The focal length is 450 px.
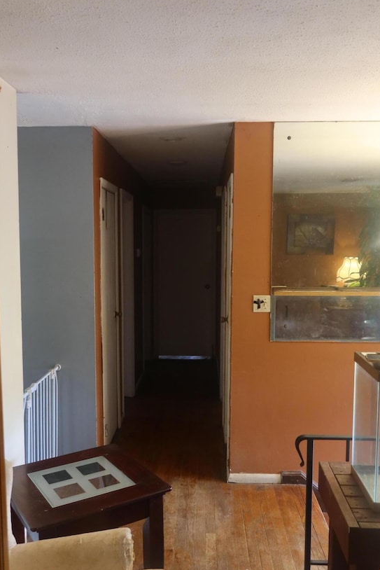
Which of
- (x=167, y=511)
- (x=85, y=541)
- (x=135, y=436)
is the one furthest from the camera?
(x=135, y=436)

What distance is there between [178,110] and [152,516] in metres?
2.15

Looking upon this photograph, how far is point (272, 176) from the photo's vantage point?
118 inches

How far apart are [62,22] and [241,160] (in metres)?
1.61

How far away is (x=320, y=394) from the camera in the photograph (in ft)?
10.1

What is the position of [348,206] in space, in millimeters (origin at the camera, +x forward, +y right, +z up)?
(2945, 1035, 516)

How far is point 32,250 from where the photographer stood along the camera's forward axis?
3105 millimetres

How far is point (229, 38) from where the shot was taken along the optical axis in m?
1.69

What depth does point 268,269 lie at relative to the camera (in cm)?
304

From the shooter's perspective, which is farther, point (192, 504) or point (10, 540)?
point (192, 504)

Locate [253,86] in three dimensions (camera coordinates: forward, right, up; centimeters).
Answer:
(224, 32, 99)

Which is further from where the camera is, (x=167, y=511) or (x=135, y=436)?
(x=135, y=436)

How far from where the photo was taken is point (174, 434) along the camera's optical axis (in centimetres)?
392

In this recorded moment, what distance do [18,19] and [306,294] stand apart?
2.22m

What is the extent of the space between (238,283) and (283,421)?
3.30ft

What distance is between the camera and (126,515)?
175cm

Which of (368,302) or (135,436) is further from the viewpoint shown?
(135,436)

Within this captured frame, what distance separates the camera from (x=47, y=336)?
10.3 ft

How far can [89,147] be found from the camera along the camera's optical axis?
120 inches

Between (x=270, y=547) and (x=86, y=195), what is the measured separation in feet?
7.93

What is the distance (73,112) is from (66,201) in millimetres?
610

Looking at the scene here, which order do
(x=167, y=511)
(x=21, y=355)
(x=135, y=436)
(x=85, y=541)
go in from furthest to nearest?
(x=135, y=436) > (x=167, y=511) > (x=21, y=355) > (x=85, y=541)

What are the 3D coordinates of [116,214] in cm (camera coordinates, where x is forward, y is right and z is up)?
(388, -63, 61)
